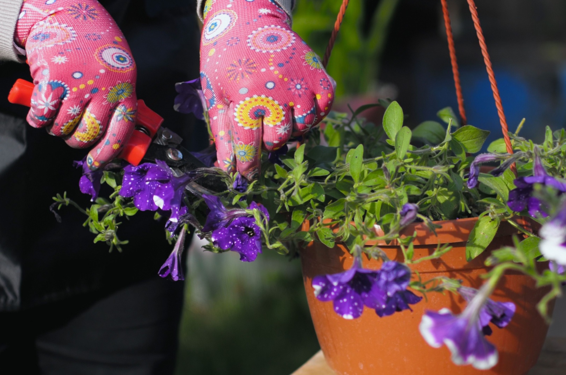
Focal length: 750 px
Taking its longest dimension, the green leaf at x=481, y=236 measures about 1.5 inches.
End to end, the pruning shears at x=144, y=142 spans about 8.2 inches.
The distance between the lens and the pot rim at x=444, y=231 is 24.1 inches.
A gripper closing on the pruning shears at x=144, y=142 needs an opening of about 1.9 inches.
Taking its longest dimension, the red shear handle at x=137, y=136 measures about 5.1 inches.
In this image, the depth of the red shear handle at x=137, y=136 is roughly 25.7 inches.
